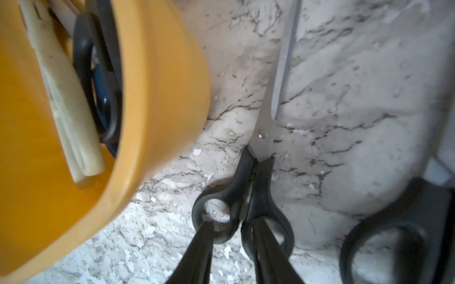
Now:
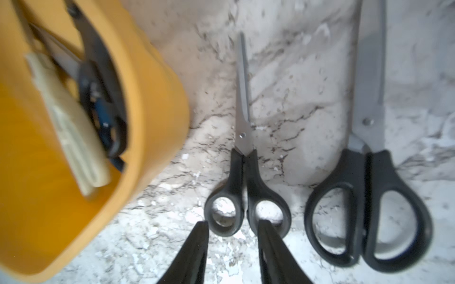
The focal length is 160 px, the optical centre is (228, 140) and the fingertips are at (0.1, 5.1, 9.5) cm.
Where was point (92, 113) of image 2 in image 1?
[91, 84]
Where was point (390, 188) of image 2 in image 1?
out of view
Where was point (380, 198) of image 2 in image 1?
out of view
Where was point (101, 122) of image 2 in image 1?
[100, 97]
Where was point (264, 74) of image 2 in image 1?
[318, 61]
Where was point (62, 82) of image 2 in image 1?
[58, 40]
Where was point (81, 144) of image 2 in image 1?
[68, 119]
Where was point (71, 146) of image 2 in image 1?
[62, 120]
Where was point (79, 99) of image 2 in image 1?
[73, 61]
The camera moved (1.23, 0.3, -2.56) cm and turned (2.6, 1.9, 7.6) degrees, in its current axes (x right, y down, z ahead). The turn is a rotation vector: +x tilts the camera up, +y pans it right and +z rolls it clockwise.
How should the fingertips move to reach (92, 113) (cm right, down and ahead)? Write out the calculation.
In image 1: (91, 84)
Lens distortion: small
Corrected for the turn = (91, 84) rotated by (-2.6, -1.9, -7.6) degrees = (77, 110)
Disparity in x = 77 - 92 = -15 px
Pixels from centre = 77 - 228 = -151 px
Depth = (focal length * move right - pixels from centre * move ahead) / disparity = (160 * 1.23 - (-151) * (-2.56)) / (-15) = (196.8 - 386.56) / (-15) = -189.76 / (-15) = 12.7 cm
Right of the camera ~ -10.9 cm
Down from the camera ~ -2.0 cm
Offset = (right, down, depth) - fingertips = (-10.9, -2.0, 12.7) - (0.1, 5.1, 9.5) = (-11.0, -7.1, 3.2) cm
Between the fingers? no
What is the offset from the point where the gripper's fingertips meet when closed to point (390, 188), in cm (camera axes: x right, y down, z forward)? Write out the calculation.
In image 1: out of view, so can't triangulate
Depth ~ 9.3 cm
Right of the camera ~ 9.5 cm
Down from the camera ~ 2.6 cm
Offset = (right, down, depth) - fingertips = (9.5, 2.6, 9.3) - (0.1, 5.1, 9.5) = (9.4, -2.5, -0.2) cm
Between the fingers? no
